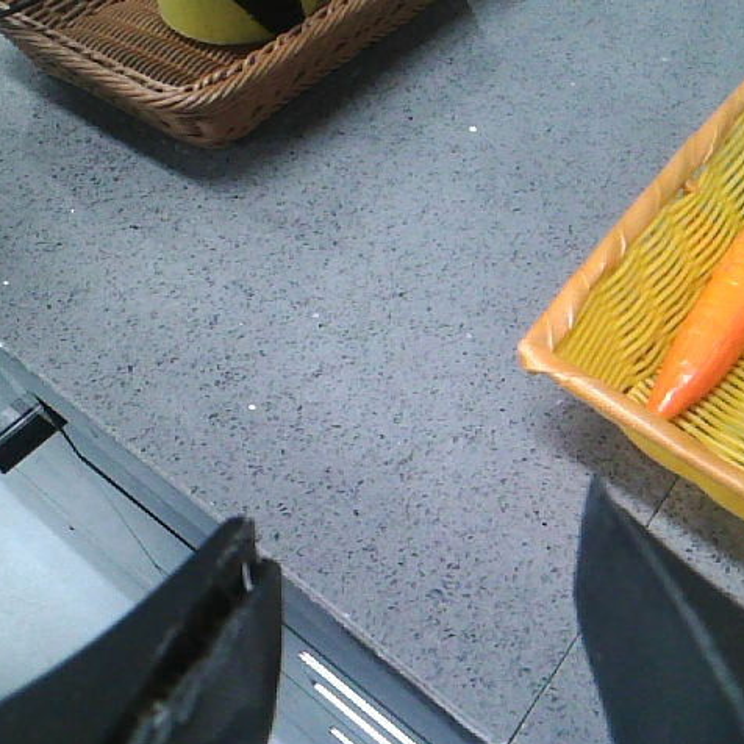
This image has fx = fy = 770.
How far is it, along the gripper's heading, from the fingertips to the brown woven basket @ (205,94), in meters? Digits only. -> 0.332
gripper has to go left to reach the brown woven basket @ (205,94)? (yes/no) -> yes
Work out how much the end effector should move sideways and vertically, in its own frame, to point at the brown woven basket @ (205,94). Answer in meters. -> left 0.112; up 0.057
